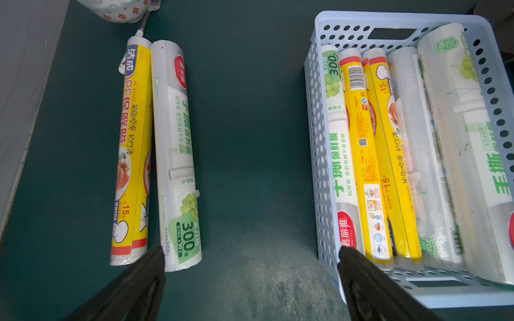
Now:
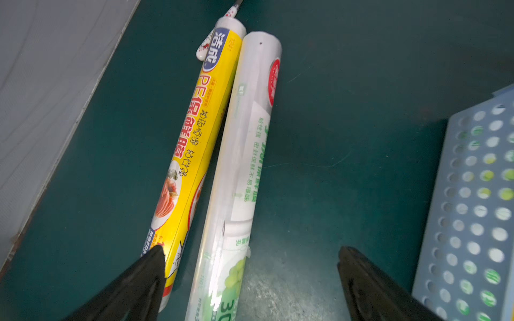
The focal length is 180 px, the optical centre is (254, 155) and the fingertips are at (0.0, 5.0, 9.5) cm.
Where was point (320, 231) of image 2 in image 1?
[246, 161]
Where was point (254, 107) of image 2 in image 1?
[169, 90]
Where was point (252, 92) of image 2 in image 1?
[165, 81]
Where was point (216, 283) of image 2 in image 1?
[173, 212]
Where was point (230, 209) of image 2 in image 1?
[170, 161]
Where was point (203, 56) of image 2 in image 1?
[124, 70]
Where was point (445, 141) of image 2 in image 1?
[305, 78]
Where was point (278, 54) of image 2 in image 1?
[179, 52]
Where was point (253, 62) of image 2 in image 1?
[161, 61]
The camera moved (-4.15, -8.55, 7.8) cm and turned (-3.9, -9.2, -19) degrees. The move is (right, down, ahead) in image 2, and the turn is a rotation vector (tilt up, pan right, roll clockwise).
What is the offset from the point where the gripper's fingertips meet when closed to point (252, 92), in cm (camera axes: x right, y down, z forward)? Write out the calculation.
Same point in image 1: (165, 81)
Lens distortion: small
Without the rotation = (165, 81) rotated by (3.9, 9.2, 19) degrees = (225, 51)
Disparity in y = 51 - 92 = -41 px
Pixels from centre = 51 - 155 = -104 px
Depth = (focal length * move down - pixels from centre * move ahead) / disparity = (180 * (-8.55) - (-104) * 7.8) / (-41) = (-1539 - (-811.2)) / (-41) = -727.8 / (-41) = 17.8 cm
Right of the camera ~ -0.2 cm
Down from the camera ~ -5.8 cm
From the fingertips = (right, down, depth) - fingertips = (-0.2, -5.8, 17.8) - (0.0, 5.0, 9.5) = (-0.2, -10.8, 8.3) cm
Would the fingertips close on that exact spot? no
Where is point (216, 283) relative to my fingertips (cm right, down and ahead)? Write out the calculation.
Same point in image 1: (173, 212)
Lens distortion: small
Without the rotation = (173, 212) rotated by (3.9, 9.2, 19) degrees = (195, 173)
Disparity in y = 173 - 283 = -110 px
Pixels from centre = 173 - 155 = 18 px
Depth = (focal length * move down - pixels from centre * move ahead) / disparity = (180 * (-8.55) - 18 * 7.8) / (-110) = (-1539 - 140.4) / (-110) = -1679.4 / (-110) = 15.3 cm
Right of the camera ~ -3.3 cm
Down from the camera ~ 10.2 cm
From the fingertips = (right, down, depth) - fingertips = (-3.3, 10.2, 15.3) - (0.0, 5.0, 9.5) = (-3.3, 5.2, 5.8) cm
Would the fingertips close on that exact spot? no
